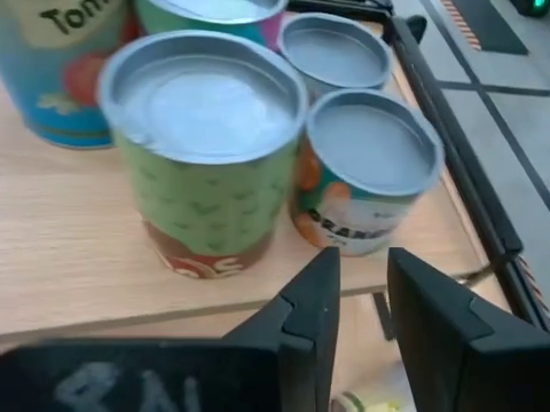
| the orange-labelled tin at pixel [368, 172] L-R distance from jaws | 6 millimeters to the right. |
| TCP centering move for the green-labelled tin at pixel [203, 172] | 47 millimeters to the left, then 27 millimeters up. |
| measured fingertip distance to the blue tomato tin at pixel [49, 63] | 153 millimeters. |
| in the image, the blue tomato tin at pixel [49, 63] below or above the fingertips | Above. |
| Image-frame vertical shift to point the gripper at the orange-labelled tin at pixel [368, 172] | Up. |
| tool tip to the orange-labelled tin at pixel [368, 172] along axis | 55 millimeters. |
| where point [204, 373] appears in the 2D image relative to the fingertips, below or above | Below. |
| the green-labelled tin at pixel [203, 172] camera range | 108 millimeters. |
